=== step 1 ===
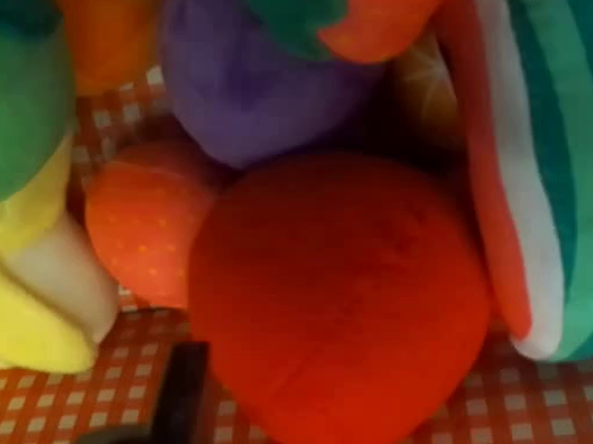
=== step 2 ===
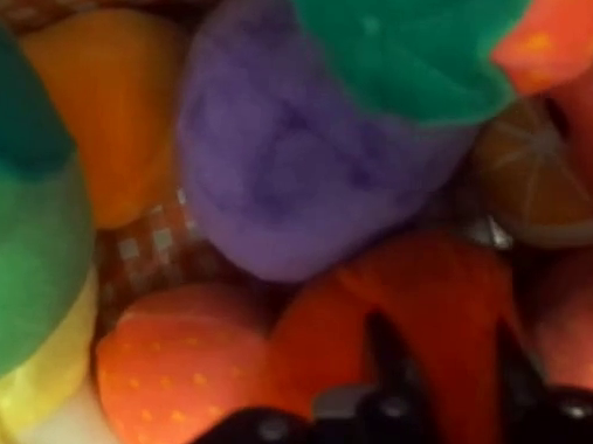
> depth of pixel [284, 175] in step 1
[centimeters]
21.3 cm
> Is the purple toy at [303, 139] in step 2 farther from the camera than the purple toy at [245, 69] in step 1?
no
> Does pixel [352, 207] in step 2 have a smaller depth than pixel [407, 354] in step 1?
yes
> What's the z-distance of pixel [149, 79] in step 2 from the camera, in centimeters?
20.7 cm
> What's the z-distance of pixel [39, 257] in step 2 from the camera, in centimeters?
17.6 cm
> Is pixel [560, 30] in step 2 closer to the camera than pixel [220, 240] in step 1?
yes
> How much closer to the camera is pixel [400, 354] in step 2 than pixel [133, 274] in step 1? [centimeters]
10.5 cm
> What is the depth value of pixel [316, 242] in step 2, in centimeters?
17.5 cm
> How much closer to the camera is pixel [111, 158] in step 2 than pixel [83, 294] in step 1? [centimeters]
5.4 cm
